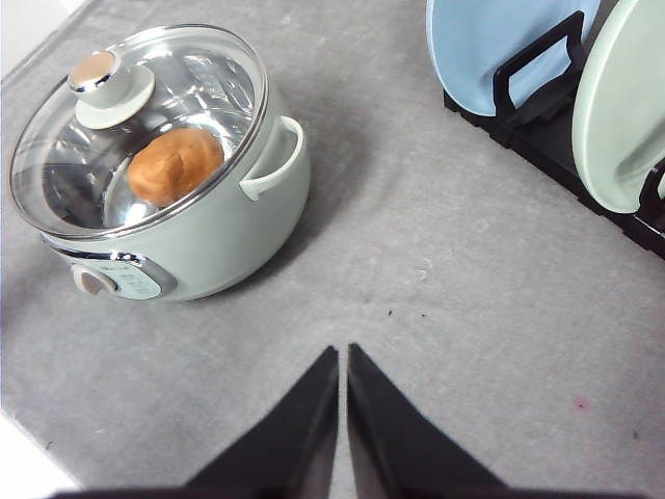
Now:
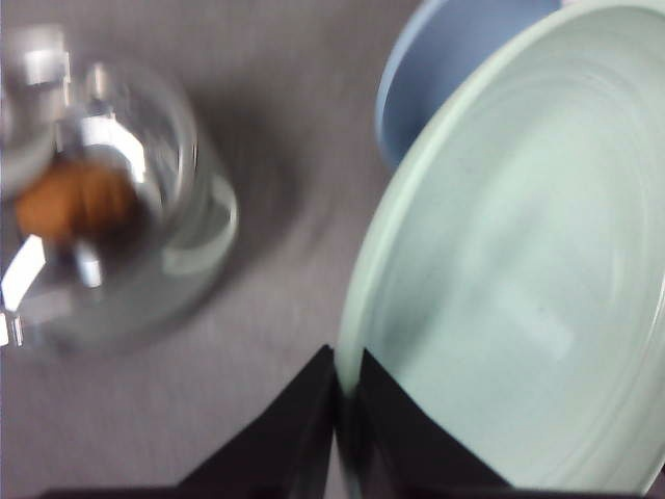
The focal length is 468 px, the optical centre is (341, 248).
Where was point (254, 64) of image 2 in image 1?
[324, 62]
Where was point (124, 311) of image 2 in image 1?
[211, 233]
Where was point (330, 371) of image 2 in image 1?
on the gripper
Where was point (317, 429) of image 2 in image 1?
on the gripper
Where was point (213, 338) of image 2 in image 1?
[295, 285]
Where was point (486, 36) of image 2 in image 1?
out of view
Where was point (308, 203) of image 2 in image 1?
[378, 162]
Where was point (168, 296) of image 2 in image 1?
[250, 228]
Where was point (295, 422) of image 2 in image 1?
on the gripper
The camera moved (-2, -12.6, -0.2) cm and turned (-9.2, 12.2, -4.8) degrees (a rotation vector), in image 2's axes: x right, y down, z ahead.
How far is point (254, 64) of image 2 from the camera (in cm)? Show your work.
Match in image 1: (324, 62)
Lens distortion: small
Corrected for the turn = (324, 62) rotated by (9.2, -12.2, 4.8) degrees = (237, -44)
Shift in y = -44 - 64 = -108 px
Pixels from centre = -44 - 248 = -292 px
Depth = (focal length * move down - pixels from centre * move ahead) / shift = (468 * (-12.6) - (-292) * (-0.2)) / (-108) = (-5896.8 - 58.4) / (-108) = -5955.2 / (-108) = 55.1 cm
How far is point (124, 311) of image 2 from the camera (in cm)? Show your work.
Match in image 1: (211, 233)
Lens distortion: small
Corrected for the turn = (211, 233) rotated by (9.2, -12.2, 4.8) degrees = (96, 135)
Shift in y = 135 - 311 = -176 px
Pixels from centre = 135 - 248 = -113 px
Depth = (focal length * move down - pixels from centre * move ahead) / shift = (468 * (-12.6) - (-113) * (-0.2)) / (-176) = (-5896.8 - 22.6) / (-176) = -5919.4 / (-176) = 33.6 cm
